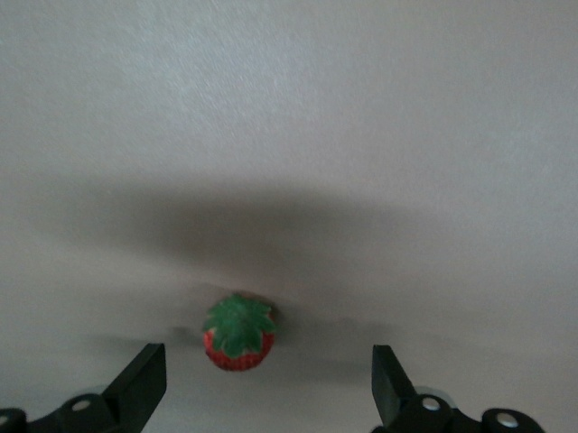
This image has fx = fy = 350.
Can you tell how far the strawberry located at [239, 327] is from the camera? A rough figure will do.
about 15cm
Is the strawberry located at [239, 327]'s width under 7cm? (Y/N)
Y
